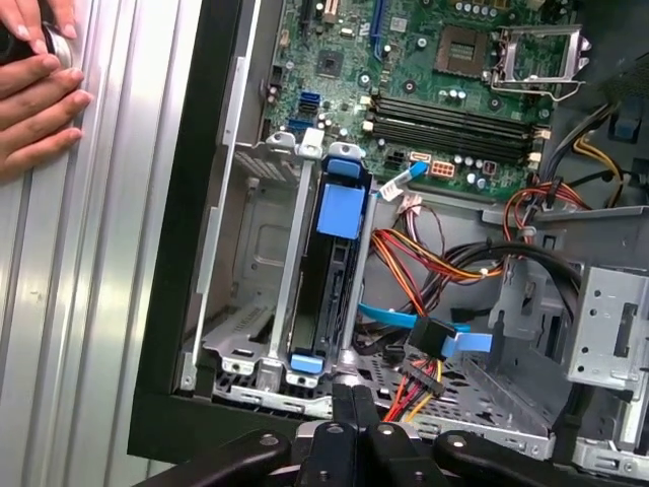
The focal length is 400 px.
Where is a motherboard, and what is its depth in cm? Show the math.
Pixel: (388, 75)
Opposite edges: (274, 64), (553, 103)
Apparent size = √((553 - 274)² + (103 - 64)²) = 282 px
Real size ≈ 24.4 cm
Distance from the camera = focal length × real size / apparent size = 400 × 24.4 / 282 = 34.6 cm
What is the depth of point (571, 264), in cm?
27.5
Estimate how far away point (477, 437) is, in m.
0.108
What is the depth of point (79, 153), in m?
0.371
